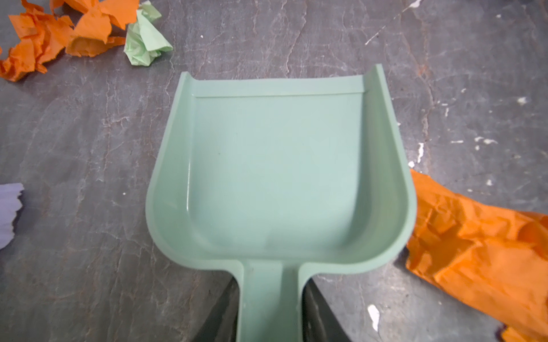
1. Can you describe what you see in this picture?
A pale green dustpan is held by its handle over a dark, scuffed surface, with crumpled orange, light green and lavender scraps scattered around it.
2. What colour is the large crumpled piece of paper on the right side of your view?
Bright orange
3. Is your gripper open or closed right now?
It is closed around the handle of the dustpan.
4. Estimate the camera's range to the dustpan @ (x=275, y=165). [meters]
0.128 m
